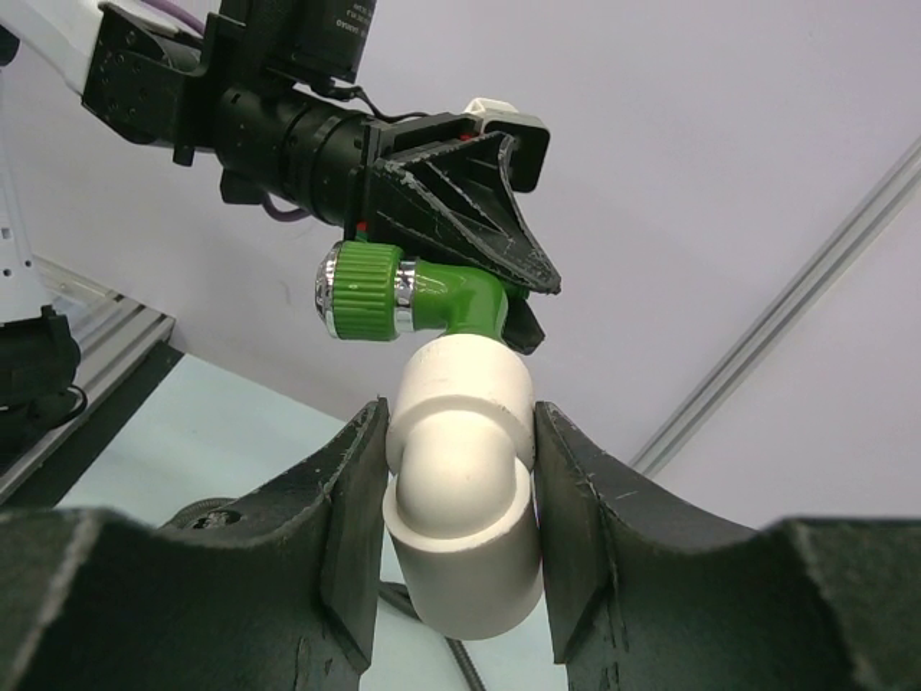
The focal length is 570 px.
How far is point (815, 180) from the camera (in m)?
0.698
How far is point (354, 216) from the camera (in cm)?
24.4
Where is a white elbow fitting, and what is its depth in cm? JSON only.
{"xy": [458, 503], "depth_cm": 11.9}
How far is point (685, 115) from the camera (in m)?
0.660
